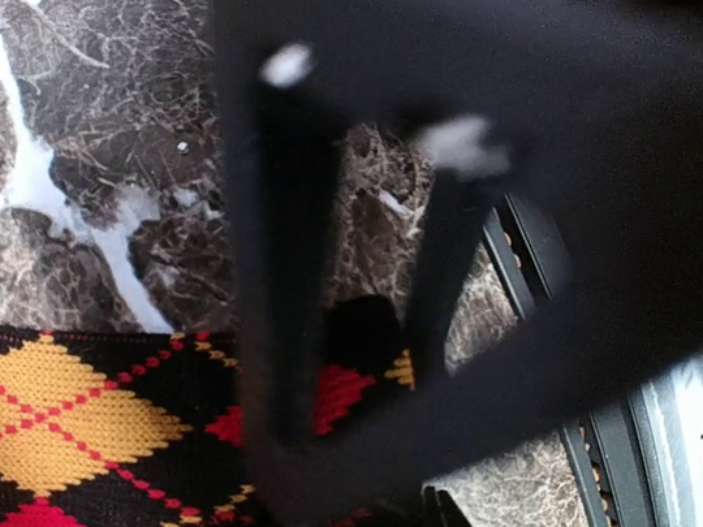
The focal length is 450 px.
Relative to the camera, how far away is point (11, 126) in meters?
0.082

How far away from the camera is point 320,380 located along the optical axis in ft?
0.257

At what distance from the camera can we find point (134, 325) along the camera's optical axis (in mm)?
88

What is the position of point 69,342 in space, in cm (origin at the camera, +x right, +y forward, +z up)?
(-5.6, 7.6, -1.5)

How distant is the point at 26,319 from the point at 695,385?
0.292 m

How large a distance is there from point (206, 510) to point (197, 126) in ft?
0.288

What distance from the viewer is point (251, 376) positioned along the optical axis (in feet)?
0.200

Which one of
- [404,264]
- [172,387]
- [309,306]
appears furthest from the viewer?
[404,264]

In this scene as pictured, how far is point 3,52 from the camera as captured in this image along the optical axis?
0.082 meters

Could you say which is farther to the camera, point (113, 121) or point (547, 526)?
point (547, 526)

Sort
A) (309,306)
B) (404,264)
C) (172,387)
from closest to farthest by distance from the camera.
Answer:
(309,306) → (172,387) → (404,264)

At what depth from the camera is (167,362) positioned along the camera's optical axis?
83mm

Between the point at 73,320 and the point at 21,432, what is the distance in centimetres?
2.6

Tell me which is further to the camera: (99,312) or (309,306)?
(99,312)

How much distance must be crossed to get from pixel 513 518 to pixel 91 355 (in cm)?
13.1

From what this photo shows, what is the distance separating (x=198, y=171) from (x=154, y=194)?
0.49 inches

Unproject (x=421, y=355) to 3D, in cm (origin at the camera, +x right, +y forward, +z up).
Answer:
(1.5, 9.7, -2.0)

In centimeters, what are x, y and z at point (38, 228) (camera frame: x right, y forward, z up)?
(-6.9, 8.2, 0.8)

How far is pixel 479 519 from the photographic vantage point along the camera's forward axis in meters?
0.117

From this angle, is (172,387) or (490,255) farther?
(490,255)

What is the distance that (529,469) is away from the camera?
0.424 ft

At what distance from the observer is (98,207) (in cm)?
8.9
